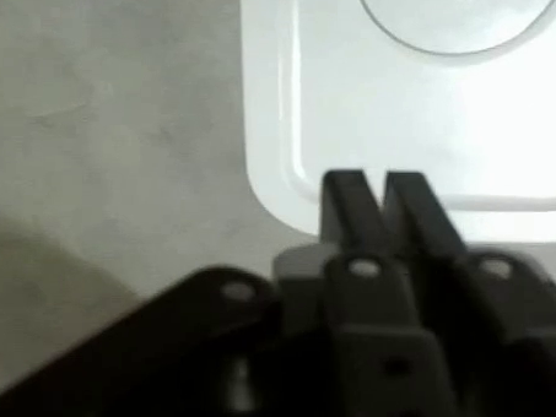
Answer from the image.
Need the farther of the spot at pixel (413, 267) and the spot at pixel (230, 95) from the camera.
the spot at pixel (230, 95)
Need depth of the spot at pixel (258, 177) from the camera. Answer in inches.
around 9.8 inches
depth from camera for the spot at pixel (335, 48)
Answer in inches.
around 9.1 inches
nearer the camera? the spot at pixel (165, 135) or the spot at pixel (311, 91)
the spot at pixel (311, 91)
